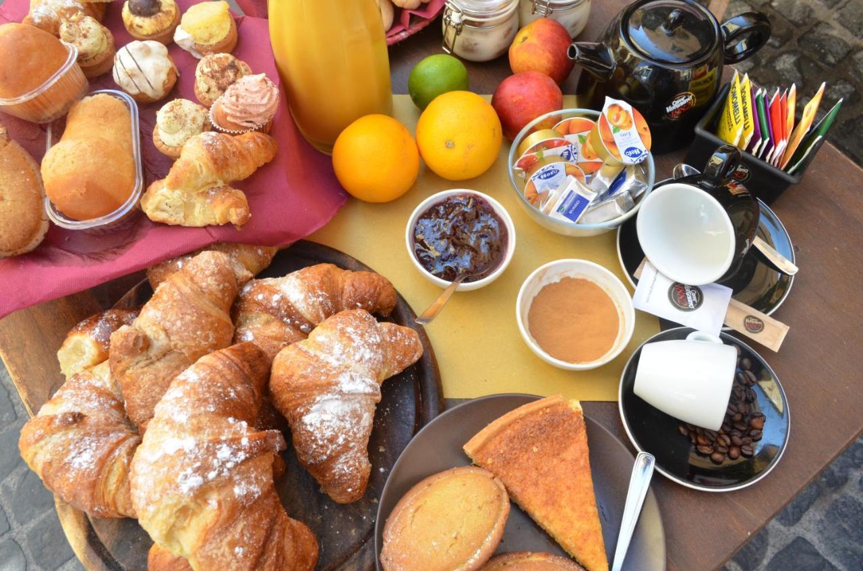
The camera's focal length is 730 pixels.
Input: Can the hand, opened 10 cm, get around the croissant at [338, 394]? Answer yes or no.
Output: yes
Input: Can the hand, opened 10 cm, get around the dark saucer at [750, 273]? Answer yes or no.
Output: no
Input: Can the hand, opened 7 cm, get around the dark plate at [680, 448]? Answer yes or no.
Output: no
